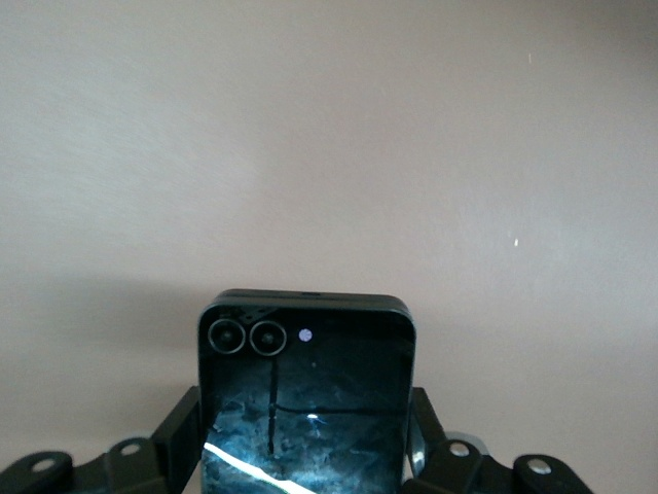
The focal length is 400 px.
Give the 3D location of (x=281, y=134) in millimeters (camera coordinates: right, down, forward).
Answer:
(-30, -69, 233)

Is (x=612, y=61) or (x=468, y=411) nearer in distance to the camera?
(x=468, y=411)

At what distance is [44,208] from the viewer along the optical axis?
201 millimetres

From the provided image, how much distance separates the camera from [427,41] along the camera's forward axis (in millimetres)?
259

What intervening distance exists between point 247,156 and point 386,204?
9.1 centimetres

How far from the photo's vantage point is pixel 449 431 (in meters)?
0.271

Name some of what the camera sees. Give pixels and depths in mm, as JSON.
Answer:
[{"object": "squarish black folded phone", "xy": [309, 360], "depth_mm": 136}]

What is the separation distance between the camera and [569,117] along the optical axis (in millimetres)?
296

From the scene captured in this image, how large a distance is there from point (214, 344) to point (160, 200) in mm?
114

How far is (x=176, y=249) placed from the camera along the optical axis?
220mm

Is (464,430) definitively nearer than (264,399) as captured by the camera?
No

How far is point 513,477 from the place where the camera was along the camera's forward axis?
0.340ft

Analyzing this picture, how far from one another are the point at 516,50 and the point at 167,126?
0.241 meters

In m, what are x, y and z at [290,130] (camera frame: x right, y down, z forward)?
(-0.025, -0.072, 0.235)

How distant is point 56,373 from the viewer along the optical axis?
0.206 m

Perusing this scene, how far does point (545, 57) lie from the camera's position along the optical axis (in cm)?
28.8

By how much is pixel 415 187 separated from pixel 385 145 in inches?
1.34
